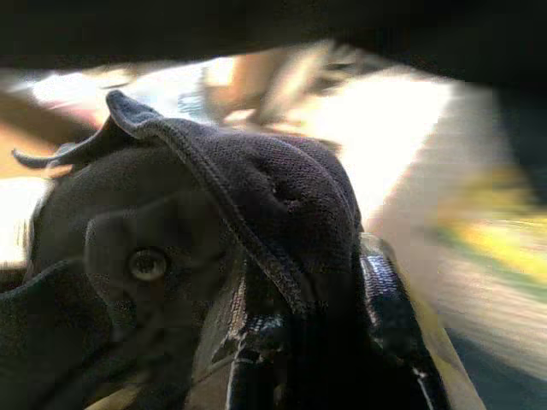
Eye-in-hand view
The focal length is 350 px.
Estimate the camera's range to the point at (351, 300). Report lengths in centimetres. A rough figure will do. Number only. 6
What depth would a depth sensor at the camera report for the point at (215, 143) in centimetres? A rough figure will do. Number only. 7
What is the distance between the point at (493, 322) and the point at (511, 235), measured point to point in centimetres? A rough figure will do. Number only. 8
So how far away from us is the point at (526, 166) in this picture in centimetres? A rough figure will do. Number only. 17
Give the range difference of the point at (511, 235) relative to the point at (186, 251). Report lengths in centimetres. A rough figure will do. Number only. 9
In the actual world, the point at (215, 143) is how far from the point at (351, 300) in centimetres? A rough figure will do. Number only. 4
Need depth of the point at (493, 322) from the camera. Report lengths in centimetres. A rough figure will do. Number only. 24
